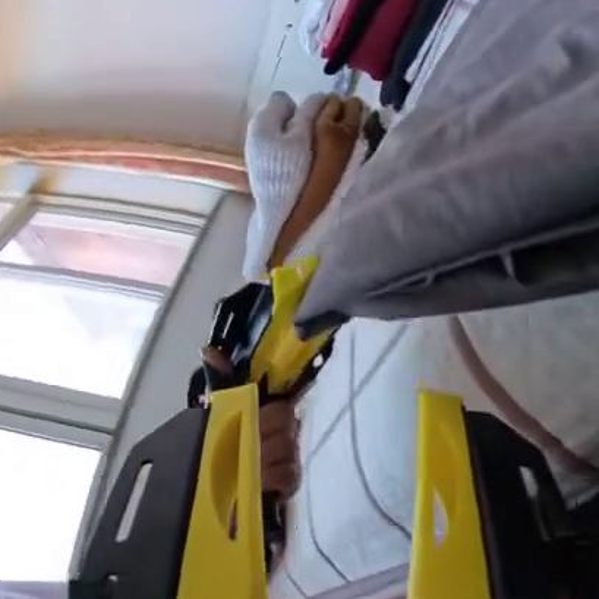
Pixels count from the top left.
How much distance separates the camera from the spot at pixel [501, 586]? 0.053 meters
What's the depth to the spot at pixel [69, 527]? 1.158 meters
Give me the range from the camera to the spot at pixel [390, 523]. 0.312 meters
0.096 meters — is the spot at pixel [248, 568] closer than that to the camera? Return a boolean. true
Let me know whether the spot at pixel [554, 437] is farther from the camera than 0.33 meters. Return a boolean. false
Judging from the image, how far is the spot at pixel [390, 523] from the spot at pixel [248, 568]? 0.303 meters
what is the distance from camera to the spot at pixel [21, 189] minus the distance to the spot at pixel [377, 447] 2.089 meters
